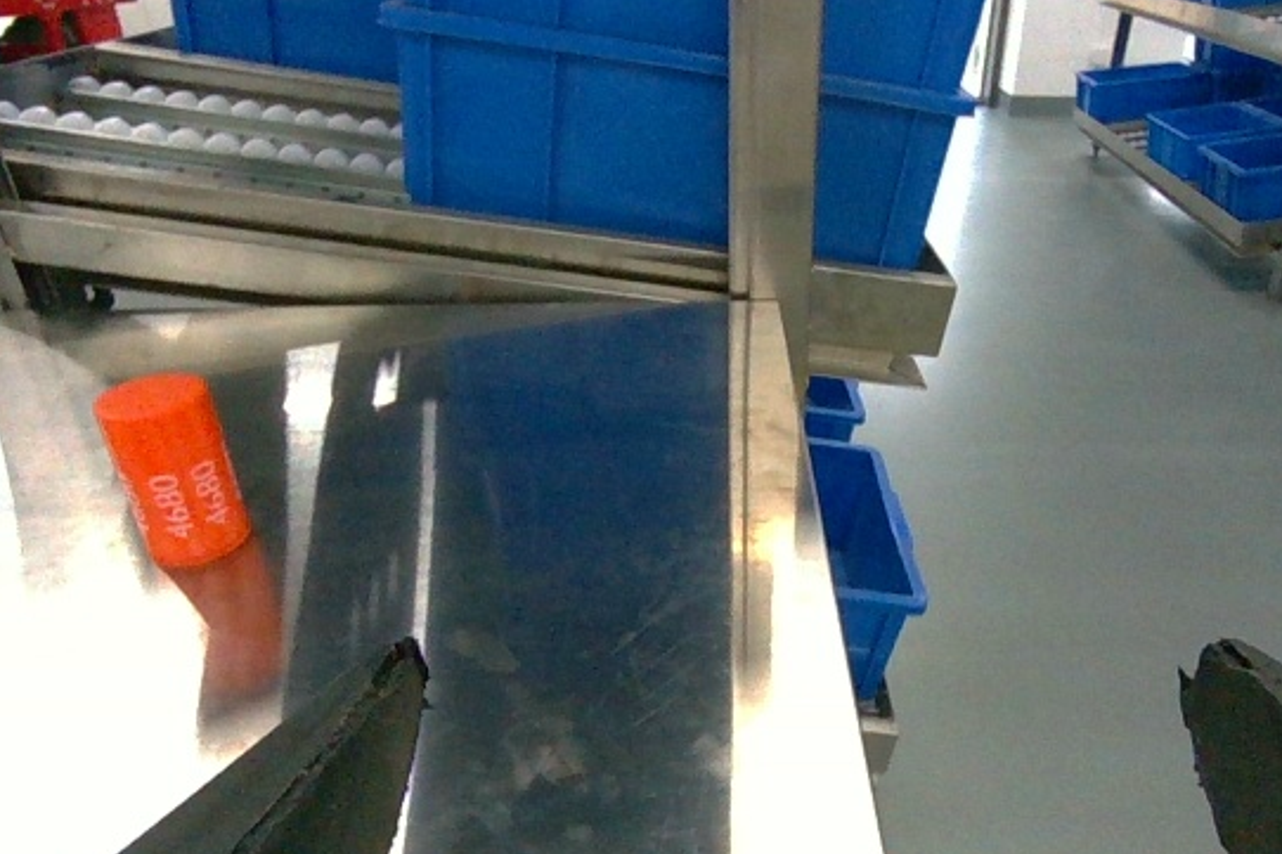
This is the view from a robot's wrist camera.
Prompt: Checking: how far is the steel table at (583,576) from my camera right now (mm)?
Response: 447 mm

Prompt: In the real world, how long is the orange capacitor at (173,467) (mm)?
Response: 94 mm

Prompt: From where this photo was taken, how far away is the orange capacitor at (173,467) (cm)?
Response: 43 cm

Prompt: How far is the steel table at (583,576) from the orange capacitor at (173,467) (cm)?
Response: 19 cm

